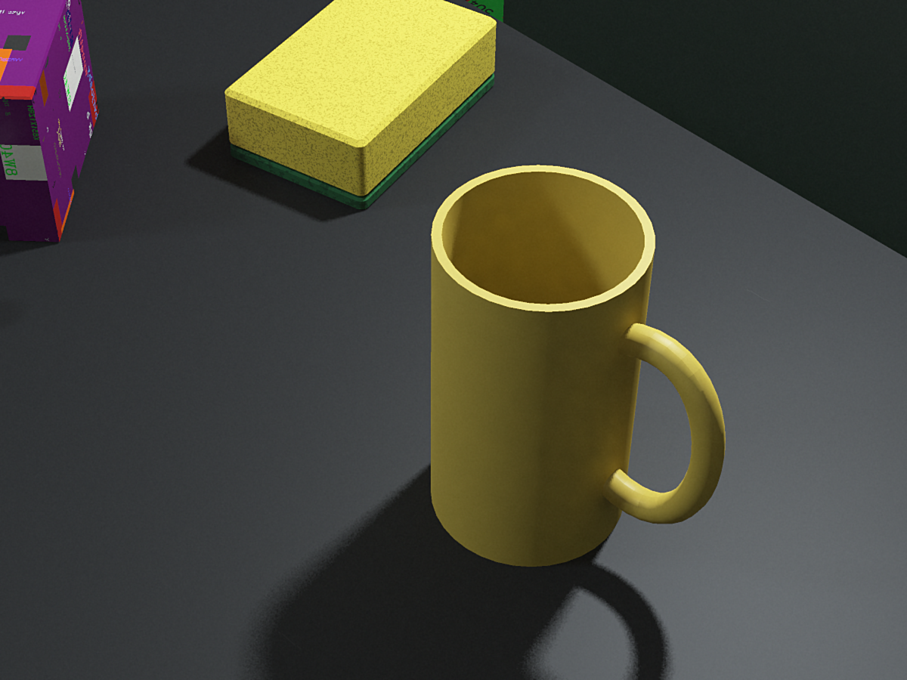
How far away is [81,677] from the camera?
535 millimetres

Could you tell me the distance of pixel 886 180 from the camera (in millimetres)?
970

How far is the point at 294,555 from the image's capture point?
0.57m

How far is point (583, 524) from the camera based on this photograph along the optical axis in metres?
0.56

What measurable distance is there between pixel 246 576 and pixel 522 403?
116 millimetres

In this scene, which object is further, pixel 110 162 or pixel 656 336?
pixel 110 162

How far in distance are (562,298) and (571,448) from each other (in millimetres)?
60

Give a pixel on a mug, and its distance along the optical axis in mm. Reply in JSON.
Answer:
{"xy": [550, 367], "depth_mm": 504}

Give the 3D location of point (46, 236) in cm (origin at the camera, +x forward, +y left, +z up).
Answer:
(67.8, 15.8, 4.0)

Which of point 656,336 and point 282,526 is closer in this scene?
point 656,336

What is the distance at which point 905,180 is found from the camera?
960mm

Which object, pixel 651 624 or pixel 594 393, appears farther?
pixel 651 624

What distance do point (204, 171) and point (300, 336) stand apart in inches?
4.22

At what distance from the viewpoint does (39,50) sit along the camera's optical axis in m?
0.65

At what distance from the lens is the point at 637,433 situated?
2.004ft

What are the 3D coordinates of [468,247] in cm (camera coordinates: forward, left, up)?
(54.2, -0.5, 2.9)

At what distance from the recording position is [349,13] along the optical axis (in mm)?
736

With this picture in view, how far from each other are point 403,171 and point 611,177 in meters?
0.09
